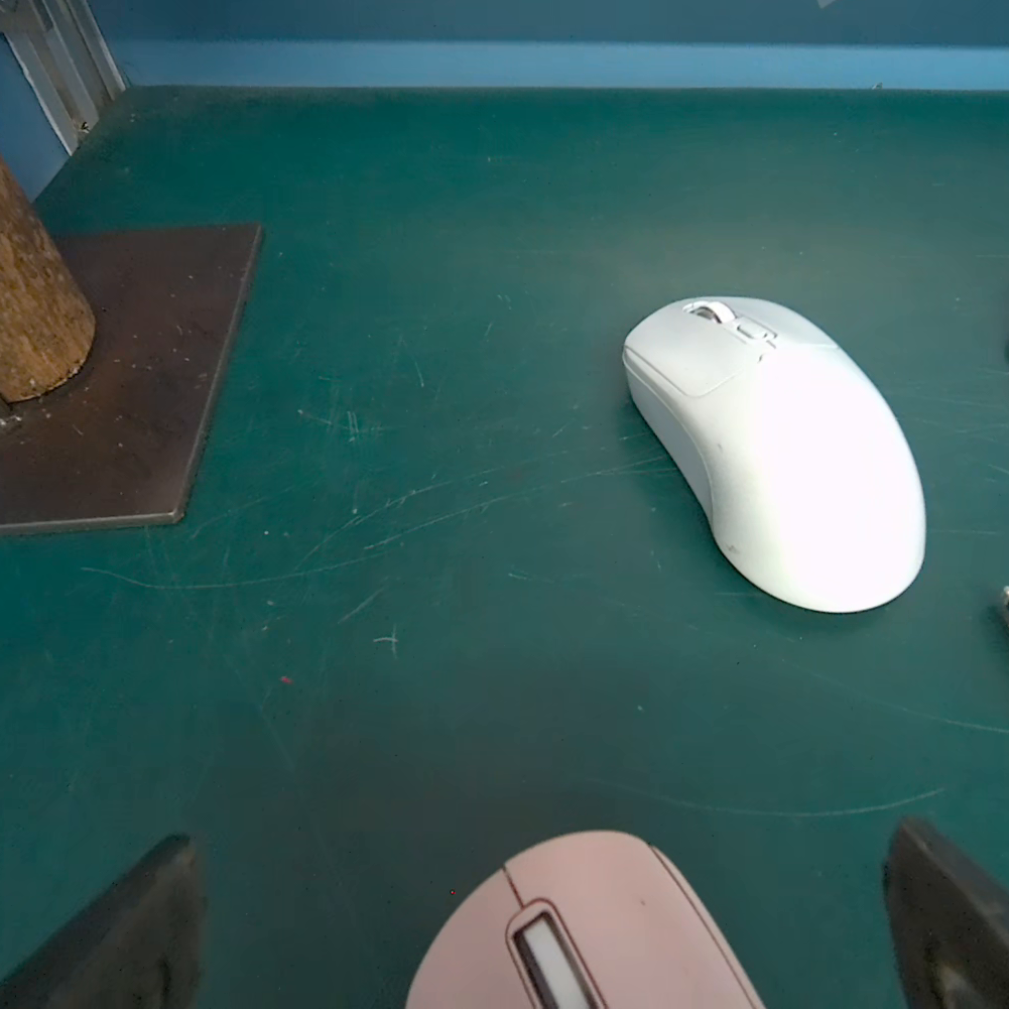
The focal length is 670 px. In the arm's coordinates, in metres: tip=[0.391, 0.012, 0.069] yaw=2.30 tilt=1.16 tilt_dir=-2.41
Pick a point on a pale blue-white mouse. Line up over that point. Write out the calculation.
Pale blue-white mouse: pixel (776, 447)
Going straight down, the gripper lands at: (539, 914)
Gap right in the picture ≈ 0.066 m
Gap up in the picture ≈ 0.098 m
Picture right, in the arm's axes = (cos(yaw), sin(yaw)) = (cos(2.30), sin(2.30)) = (-0.666, 0.746)
Picture up, in the arm's axes = (-sin(yaw), cos(yaw)) = (-0.746, -0.666)
Move = gap right · picture right + gap up · picture up = 0.066 · (-0.666, 0.746) + 0.098 · (-0.746, -0.666) = (-0.117, -0.016) m
Goal = tip + move = (0.391, 0.012) + (-0.117, -0.016) = (0.274, -0.004) m
Distance to move = √((-0.117)² + (-0.016)²) = 0.118 m
Lined up to begin with (within 0.02 m)? 0.118 ≥ 0.02, so no
